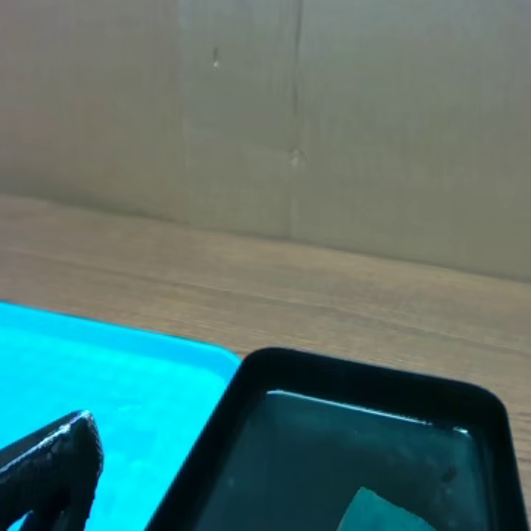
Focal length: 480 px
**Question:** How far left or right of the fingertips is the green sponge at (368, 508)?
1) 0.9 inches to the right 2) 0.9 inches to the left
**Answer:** 1) 0.9 inches to the right

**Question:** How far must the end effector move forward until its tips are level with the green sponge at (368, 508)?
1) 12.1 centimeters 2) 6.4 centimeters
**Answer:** 1) 12.1 centimeters

